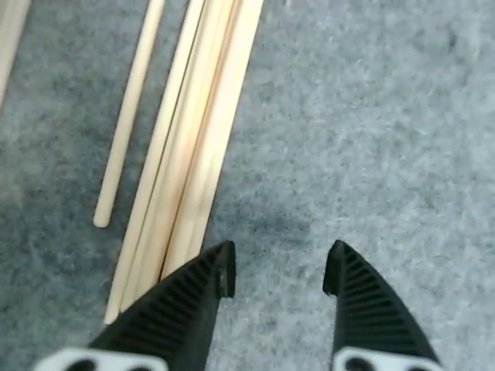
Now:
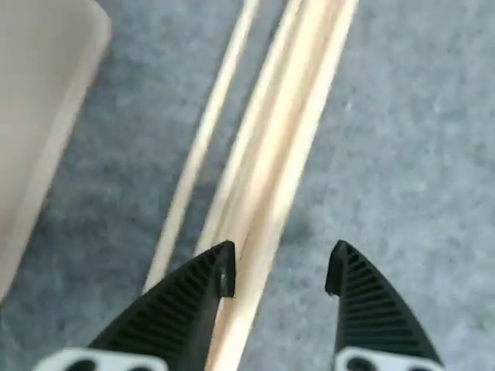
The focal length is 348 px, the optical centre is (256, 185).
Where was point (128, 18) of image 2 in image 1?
out of view
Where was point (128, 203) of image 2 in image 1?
[78, 116]
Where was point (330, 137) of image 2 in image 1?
[274, 35]
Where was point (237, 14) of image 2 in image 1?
out of view
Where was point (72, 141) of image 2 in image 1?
[19, 61]
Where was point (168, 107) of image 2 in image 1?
[111, 19]
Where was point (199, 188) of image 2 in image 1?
[148, 95]
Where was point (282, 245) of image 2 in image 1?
[233, 144]
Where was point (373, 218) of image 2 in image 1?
[320, 111]
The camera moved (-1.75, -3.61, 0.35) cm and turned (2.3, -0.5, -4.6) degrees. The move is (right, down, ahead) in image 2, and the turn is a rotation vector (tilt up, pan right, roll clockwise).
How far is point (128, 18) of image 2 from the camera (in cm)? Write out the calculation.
In image 1: out of view, so can't triangulate
Depth by eye ≈ 15.5 cm
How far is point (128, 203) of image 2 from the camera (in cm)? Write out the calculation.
In image 1: (78, 116)
Lens distortion: small
Without the rotation = (78, 116) rotated by (-2.3, 0.5, 4.6) degrees = (89, 117)
Disparity in y = 117 − 203 = -86 px
Pixels from centre = 117 − 185 = -68 px
Depth = (focal length × move down − pixels from centre × move ahead) / disparity = (348 × (-3.61) − (-68) × 0.35) / (-86) = (-1256.28 − (-23.8)) / (-86) = -1232.48 / (-86) = 14.3 cm
